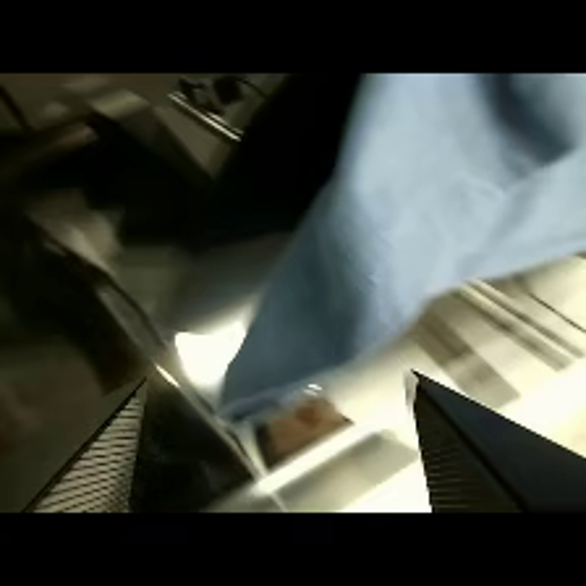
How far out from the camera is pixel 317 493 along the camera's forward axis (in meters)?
0.263
